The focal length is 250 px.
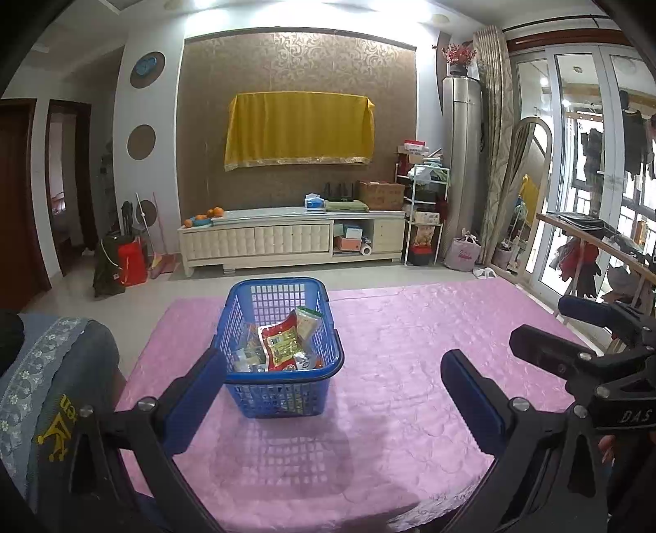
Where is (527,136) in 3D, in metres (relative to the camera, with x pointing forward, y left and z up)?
(1.499, -1.770, 1.188)

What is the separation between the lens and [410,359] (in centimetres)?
44.9

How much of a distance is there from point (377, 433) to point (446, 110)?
226.1cm

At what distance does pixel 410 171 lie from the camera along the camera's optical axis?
1712 millimetres

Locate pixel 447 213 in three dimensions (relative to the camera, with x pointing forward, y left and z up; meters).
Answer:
(1.842, -0.960, 0.433)

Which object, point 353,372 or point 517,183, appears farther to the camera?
point 517,183

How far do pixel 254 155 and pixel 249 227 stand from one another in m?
0.556

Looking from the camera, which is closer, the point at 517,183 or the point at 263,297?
the point at 263,297

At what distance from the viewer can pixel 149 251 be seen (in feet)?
5.624

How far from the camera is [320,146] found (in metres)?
1.760

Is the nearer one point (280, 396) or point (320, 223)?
point (280, 396)

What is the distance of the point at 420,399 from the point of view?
0.357 meters

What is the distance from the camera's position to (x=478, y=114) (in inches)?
60.71

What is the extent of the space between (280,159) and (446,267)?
157.2 centimetres

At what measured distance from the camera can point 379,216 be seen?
1.801 m

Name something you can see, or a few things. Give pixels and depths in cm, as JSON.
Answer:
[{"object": "blue plastic basket", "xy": [283, 384], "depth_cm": 27.4}, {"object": "pink quilted table", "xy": [411, 349], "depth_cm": 47.7}, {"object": "shelf rack", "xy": [427, 223], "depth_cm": 181.5}, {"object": "cream TV cabinet", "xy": [287, 240], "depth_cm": 173.0}]

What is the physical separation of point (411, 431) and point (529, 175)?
3.461m

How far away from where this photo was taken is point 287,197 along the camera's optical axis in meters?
1.939
